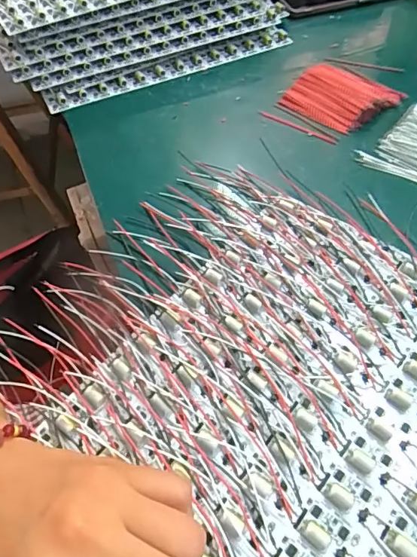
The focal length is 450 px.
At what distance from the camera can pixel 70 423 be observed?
263 millimetres

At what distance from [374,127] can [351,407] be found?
0.276m

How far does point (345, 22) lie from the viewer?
56.0 cm

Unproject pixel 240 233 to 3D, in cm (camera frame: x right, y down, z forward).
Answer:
(2.4, -3.4, 34.5)

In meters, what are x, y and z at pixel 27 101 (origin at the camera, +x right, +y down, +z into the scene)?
(-0.555, -0.542, 1.375)

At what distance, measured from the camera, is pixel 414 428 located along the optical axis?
25.8 centimetres

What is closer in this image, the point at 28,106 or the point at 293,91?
the point at 293,91

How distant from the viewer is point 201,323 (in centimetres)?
30.0

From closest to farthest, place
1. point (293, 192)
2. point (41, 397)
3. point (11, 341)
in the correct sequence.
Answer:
point (41, 397), point (11, 341), point (293, 192)

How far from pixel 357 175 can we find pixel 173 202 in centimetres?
15.8

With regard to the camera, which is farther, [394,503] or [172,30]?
[172,30]

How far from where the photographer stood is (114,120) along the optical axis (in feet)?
1.534

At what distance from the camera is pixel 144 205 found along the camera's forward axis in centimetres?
37.0

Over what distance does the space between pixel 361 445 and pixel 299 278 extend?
0.376ft

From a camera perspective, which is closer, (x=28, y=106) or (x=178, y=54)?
(x=178, y=54)

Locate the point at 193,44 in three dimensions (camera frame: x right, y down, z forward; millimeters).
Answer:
(-16, -261, 502)

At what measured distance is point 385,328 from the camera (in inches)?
11.59

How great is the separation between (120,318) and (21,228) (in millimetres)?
1199

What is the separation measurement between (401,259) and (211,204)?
15.1 centimetres

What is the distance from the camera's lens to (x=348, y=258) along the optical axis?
0.326 meters

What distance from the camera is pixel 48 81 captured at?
46.8 centimetres

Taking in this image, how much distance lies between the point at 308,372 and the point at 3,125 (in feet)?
3.427

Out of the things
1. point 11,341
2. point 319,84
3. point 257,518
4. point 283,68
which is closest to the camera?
point 257,518
